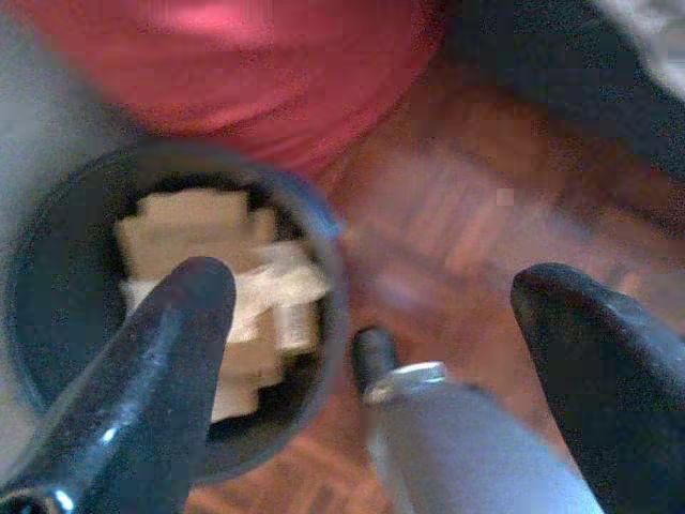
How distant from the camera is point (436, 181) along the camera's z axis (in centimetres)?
64.4

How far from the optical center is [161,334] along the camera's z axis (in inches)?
2.59

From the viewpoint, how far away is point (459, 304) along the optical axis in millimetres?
639

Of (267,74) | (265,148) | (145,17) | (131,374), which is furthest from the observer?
(265,148)

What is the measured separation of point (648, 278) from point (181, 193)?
0.665m

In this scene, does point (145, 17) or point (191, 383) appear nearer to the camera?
point (191, 383)

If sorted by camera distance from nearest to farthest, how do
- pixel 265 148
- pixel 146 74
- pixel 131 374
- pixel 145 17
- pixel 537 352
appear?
1. pixel 131 374
2. pixel 537 352
3. pixel 145 17
4. pixel 146 74
5. pixel 265 148

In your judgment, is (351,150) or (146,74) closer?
(146,74)

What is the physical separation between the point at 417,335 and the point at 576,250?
0.272 m

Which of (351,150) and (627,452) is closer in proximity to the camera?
(627,452)

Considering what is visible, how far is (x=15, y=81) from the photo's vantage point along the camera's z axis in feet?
1.113

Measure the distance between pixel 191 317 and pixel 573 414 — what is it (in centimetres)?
7.1

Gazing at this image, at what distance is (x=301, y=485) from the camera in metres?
0.635

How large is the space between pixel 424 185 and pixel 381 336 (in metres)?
0.233

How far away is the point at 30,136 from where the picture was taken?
14.46 inches

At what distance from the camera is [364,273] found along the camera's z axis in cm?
64.0

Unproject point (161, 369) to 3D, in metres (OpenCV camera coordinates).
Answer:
(-0.026, 0.016, 0.062)

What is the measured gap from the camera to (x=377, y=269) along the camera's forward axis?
63.9 cm

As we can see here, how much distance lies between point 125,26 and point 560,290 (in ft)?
0.947

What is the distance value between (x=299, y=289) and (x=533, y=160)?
43.1cm

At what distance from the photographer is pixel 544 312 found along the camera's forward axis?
88 mm

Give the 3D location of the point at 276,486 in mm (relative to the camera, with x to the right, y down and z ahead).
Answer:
(-99, 339, 634)

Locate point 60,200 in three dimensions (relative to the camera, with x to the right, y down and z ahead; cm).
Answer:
(-24.0, -4.8, 36.2)
